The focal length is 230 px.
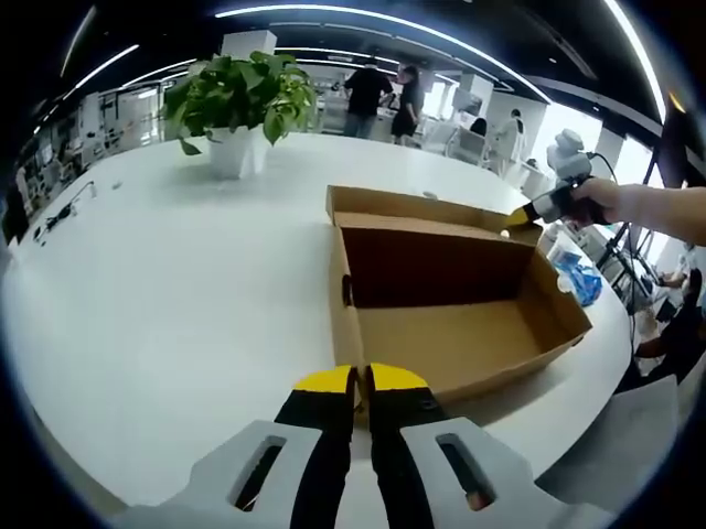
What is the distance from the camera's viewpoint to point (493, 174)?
107.7 centimetres

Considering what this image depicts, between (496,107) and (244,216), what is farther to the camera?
(496,107)

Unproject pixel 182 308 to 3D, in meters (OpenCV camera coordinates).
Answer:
(-0.203, 0.051, 0.203)

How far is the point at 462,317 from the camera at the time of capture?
0.846ft

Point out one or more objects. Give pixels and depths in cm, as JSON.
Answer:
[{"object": "brown cardboard shoe box", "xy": [452, 298], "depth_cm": 27.7}, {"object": "white table", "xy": [188, 298], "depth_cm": 21.5}, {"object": "white plant pot", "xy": [235, 151], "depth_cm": 41.1}]

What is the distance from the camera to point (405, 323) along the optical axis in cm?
24.0

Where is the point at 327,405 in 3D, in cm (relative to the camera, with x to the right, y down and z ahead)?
(-1.3, 5.3, 7.5)

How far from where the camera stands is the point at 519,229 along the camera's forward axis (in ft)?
1.031

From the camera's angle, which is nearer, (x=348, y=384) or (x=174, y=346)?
(x=348, y=384)

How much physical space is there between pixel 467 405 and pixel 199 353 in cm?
26.8

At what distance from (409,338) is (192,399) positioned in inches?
8.74

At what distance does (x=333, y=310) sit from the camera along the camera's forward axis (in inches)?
8.41

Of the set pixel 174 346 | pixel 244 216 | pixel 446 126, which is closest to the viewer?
pixel 174 346

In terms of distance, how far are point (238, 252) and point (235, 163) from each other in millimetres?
281

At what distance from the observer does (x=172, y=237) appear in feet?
0.921

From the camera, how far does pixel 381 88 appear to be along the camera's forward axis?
7.101 feet

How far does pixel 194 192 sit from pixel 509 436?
65.7 cm

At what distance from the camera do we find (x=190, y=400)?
0.137 meters
